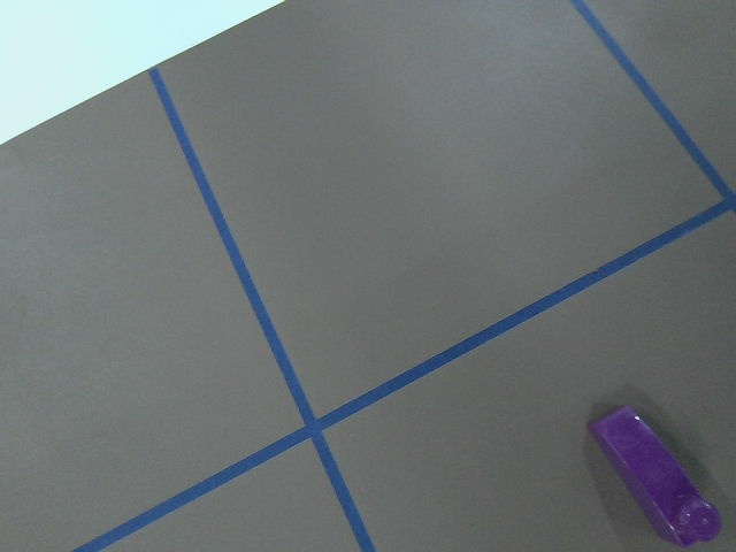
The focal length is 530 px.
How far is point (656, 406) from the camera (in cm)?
41.1
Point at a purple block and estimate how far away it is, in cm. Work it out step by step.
Pixel: (685, 520)
Opposite edges: (633, 495), (675, 461)
Size in pixels = √((675 − 633)² + (495 − 461)²) = 54 px
Physical size ≈ 3.9 cm
Depth = focal length × physical size ÷ size in pixels = 530 × 3.9 ÷ 54 = 38.3 cm
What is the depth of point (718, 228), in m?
0.445
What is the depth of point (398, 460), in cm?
41.2
